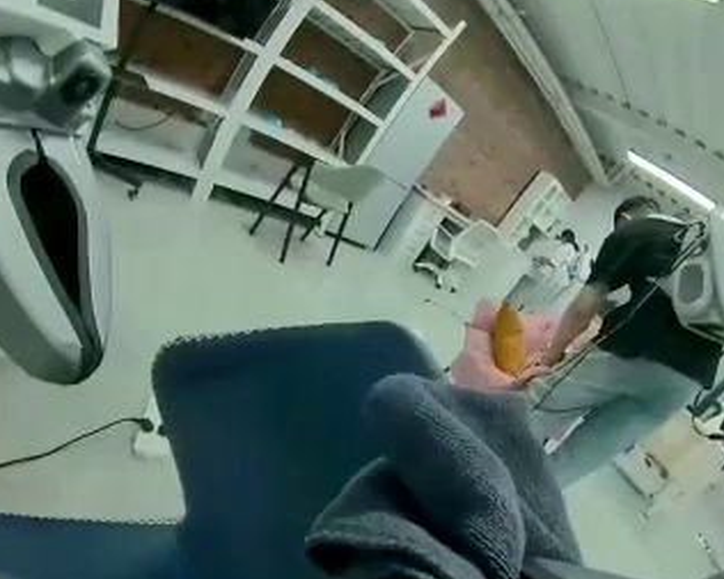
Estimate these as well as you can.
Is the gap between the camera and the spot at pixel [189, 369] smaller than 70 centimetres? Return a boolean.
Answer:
true
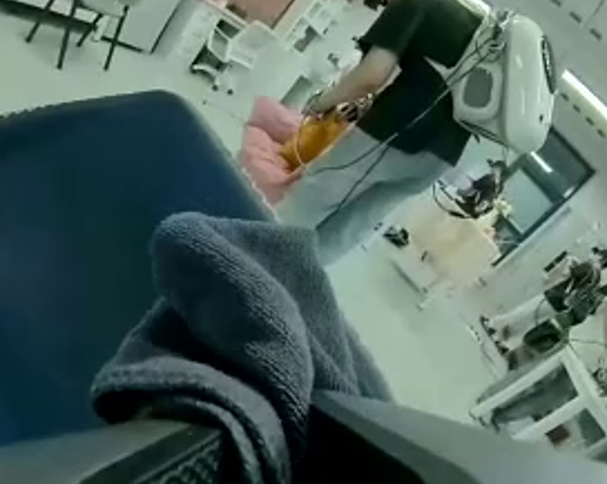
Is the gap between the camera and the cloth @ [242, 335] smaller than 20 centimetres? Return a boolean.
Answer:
true
